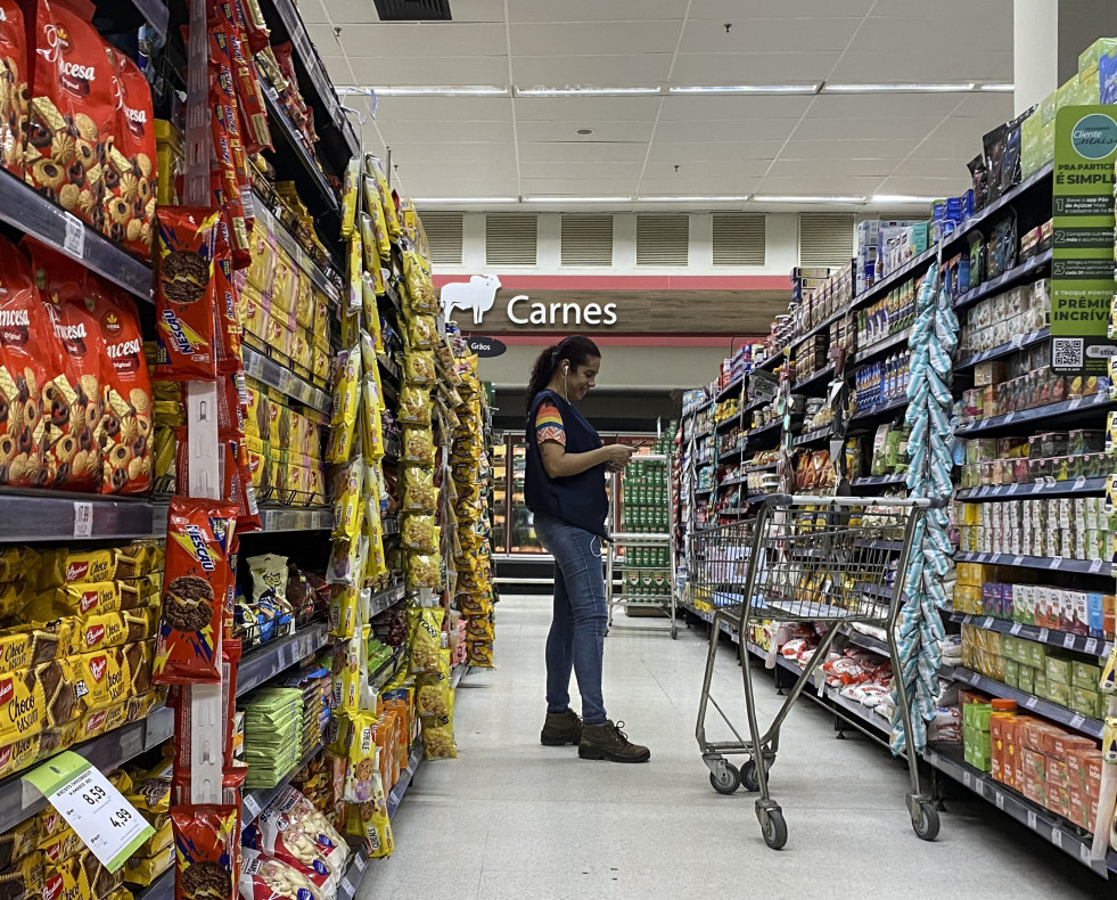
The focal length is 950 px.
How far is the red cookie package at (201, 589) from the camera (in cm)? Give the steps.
Opposite edges: (204, 498), (186, 684)
Real size ≈ 26.1 cm
Apparent size = √((204 - 186)² + (684 - 498)²) = 187 px
Distance = focal length × real size / apparent size = 950 × 26.1 / 187 = 132.6 cm
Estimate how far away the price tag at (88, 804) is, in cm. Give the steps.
Opposite edges: (45, 762), (133, 853)
Real size ≈ 14.9 cm
Apparent size = √((133 - 45)² + (853 - 762)²) = 127 px
Distance = focal length × real size / apparent size = 950 × 14.9 / 127 = 111.5 cm
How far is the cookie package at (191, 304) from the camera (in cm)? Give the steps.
Opposite edges: (188, 205), (184, 381)
Real size ≈ 24.7 cm
Apparent size = √((188 - 184)² + (381 - 205)²) = 176 px
Distance = focal length × real size / apparent size = 950 × 24.7 / 176 = 133.3 cm
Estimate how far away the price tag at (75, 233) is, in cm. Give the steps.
Opposite edges: (67, 212), (80, 259)
Real size ≈ 5.9 cm
Apparent size = √((80 - 67)² + (259 - 212)²) = 49 px
Distance = focal length × real size / apparent size = 950 × 5.9 / 49 = 114.4 cm
